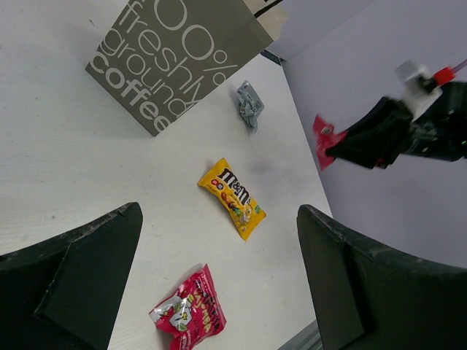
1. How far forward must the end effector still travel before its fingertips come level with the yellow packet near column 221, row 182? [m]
0.201 m
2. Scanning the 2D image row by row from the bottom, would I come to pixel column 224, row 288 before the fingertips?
yes
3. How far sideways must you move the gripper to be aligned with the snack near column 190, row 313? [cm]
4.0 cm left
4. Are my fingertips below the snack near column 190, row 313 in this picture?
no
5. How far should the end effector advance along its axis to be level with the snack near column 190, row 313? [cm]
0.9 cm
